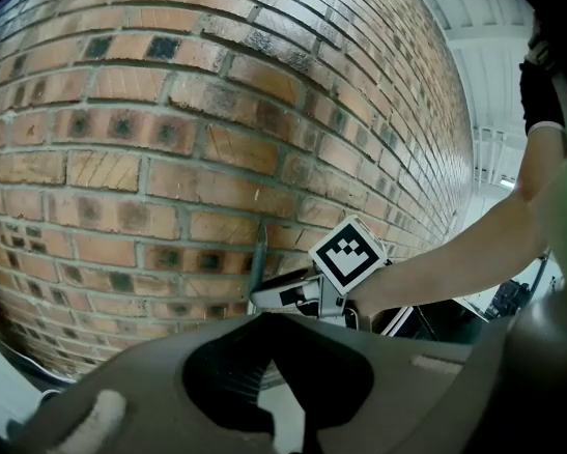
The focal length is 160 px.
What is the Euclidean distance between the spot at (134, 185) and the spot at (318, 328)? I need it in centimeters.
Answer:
25.4 cm
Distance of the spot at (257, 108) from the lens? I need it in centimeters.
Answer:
19.5 cm
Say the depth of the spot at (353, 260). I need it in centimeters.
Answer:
16.3 cm
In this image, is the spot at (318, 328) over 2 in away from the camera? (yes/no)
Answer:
yes
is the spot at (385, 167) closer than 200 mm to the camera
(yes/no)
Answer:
no
